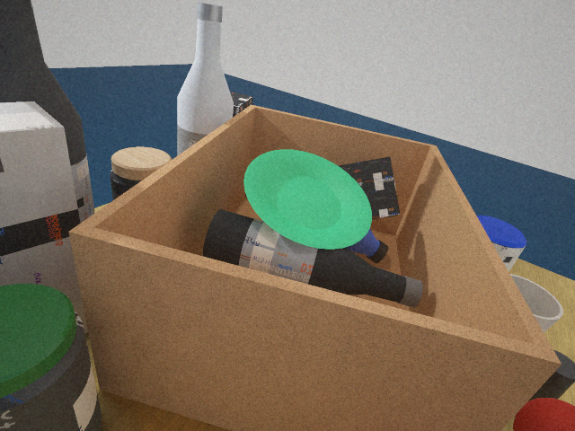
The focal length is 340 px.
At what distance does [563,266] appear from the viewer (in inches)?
84.25

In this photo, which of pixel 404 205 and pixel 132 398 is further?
pixel 404 205

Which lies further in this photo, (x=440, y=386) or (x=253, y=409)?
(x=253, y=409)

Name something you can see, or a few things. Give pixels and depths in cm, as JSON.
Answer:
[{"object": "bottle", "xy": [303, 260], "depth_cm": 34.8}, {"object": "plate", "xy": [307, 198], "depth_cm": 41.2}]

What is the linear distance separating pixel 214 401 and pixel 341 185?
0.281 m

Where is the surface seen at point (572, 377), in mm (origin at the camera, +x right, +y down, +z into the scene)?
(284, 162, 342)

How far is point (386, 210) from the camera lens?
0.484 m

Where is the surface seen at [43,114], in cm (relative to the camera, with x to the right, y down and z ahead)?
(-18.4, -7.6, 25.9)

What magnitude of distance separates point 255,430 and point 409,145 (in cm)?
43.5

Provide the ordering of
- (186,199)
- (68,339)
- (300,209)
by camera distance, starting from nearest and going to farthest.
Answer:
(68,339)
(186,199)
(300,209)

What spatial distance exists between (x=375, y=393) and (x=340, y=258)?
0.142 m

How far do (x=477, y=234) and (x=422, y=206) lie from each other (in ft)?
0.617

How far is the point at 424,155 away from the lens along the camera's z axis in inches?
21.00

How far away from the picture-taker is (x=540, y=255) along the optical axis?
7.243 feet

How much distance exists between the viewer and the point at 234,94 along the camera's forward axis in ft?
2.091

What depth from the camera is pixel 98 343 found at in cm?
26.9

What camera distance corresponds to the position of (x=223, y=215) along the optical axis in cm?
36.9

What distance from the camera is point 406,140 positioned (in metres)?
0.529
